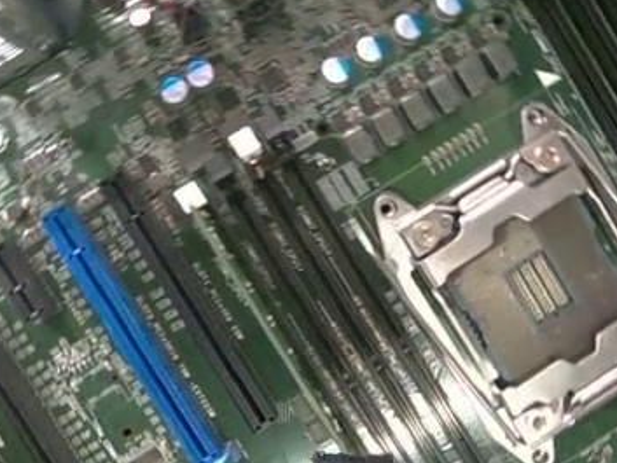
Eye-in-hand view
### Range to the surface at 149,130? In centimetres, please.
21.8 cm

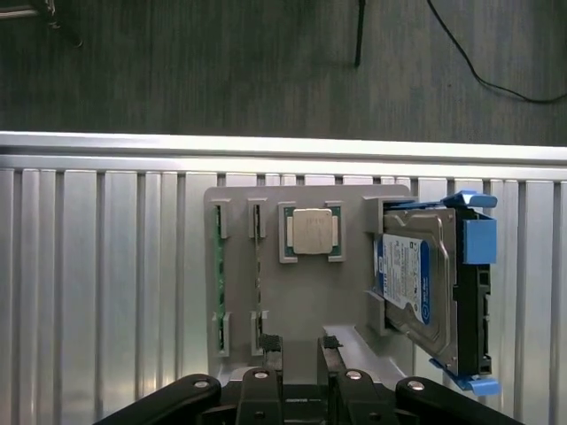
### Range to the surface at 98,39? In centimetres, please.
116.2 cm

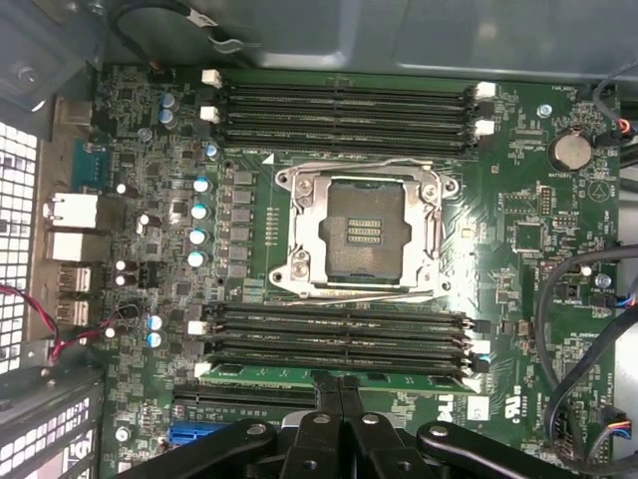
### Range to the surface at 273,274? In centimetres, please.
22.2 cm

